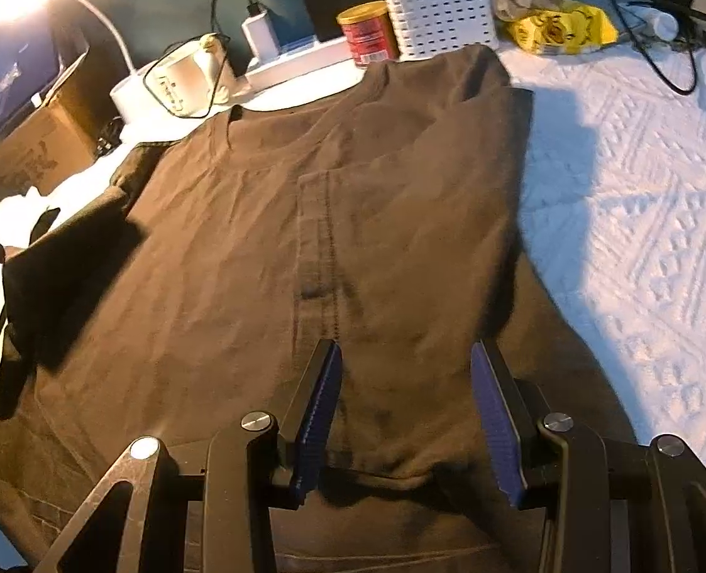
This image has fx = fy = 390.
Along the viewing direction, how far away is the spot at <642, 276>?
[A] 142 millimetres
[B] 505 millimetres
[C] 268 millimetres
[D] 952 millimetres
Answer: A
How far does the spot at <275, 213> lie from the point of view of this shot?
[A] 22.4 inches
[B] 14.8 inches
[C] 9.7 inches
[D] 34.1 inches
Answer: C
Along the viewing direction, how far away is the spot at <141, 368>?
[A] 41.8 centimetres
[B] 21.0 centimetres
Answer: B
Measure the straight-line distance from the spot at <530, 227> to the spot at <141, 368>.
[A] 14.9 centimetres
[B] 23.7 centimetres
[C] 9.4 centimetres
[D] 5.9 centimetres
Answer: B
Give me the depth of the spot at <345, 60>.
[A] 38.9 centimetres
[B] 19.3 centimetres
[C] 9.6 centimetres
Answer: A
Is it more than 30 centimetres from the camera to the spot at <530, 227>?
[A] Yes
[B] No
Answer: B
